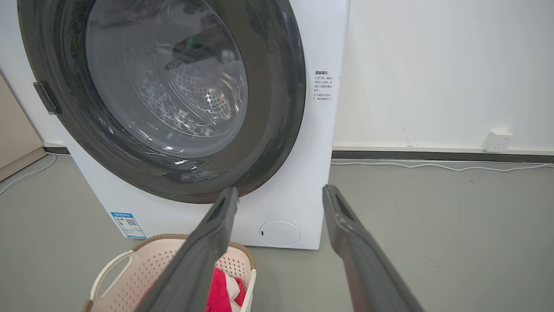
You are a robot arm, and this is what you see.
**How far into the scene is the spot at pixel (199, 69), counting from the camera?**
The spot at pixel (199, 69) sits 15.2 in from the camera.

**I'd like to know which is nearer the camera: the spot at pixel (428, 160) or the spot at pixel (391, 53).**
Looking at the spot at pixel (428, 160) and the spot at pixel (391, 53), what sits nearer the lens is the spot at pixel (391, 53).

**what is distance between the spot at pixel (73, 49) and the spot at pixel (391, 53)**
The real-world distance between the spot at pixel (73, 49) and the spot at pixel (391, 53) is approximately 37.6 in.

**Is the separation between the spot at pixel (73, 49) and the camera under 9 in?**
no

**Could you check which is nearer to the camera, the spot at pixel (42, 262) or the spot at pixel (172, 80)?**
For the spot at pixel (42, 262) versus the spot at pixel (172, 80), closer to the camera is the spot at pixel (172, 80).

